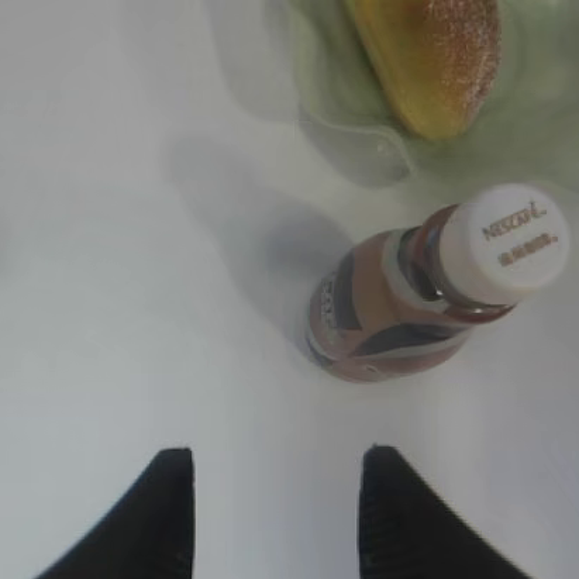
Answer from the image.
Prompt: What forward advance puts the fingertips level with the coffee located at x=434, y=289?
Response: Counting only the direction the gripper points, the coffee located at x=434, y=289 is ahead of the jaw tips by 10.1 cm.

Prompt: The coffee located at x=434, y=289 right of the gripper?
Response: Yes.

